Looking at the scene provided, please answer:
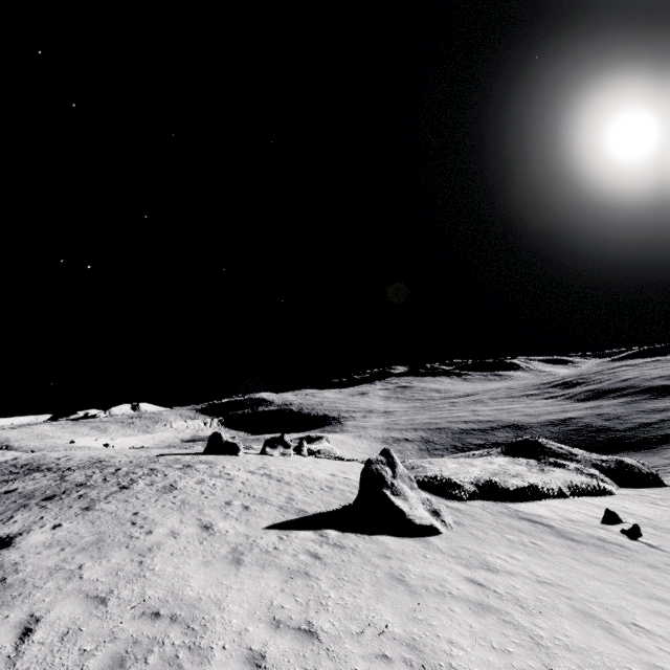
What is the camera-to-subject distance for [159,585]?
23.5 ft

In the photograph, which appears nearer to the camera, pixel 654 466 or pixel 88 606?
pixel 88 606

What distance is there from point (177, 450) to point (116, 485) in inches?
798

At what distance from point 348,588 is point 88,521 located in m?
9.19

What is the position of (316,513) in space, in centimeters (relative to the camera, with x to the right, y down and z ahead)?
(-70, 686, 1288)

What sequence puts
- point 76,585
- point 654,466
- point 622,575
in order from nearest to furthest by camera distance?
point 76,585, point 622,575, point 654,466

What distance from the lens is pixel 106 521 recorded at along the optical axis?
435 inches

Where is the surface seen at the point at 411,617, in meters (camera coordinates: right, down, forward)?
(1.55, 5.69, 6.76)

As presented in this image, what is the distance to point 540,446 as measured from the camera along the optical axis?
31.4 m

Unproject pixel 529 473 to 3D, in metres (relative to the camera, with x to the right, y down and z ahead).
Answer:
(14.55, 10.39, 25.09)

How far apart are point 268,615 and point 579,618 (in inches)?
266

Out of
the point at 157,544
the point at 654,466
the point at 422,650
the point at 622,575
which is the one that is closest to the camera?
the point at 422,650

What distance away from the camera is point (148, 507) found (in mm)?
12438

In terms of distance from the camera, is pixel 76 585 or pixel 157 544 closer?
pixel 76 585

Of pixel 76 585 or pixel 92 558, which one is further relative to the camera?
pixel 92 558

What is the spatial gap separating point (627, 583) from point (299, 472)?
52.5ft

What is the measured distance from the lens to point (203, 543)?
937 centimetres

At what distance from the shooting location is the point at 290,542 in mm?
9867

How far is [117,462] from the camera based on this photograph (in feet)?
76.7

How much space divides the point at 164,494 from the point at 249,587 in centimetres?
898

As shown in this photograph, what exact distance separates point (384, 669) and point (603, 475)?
2919 cm

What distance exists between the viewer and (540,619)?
7.12 m
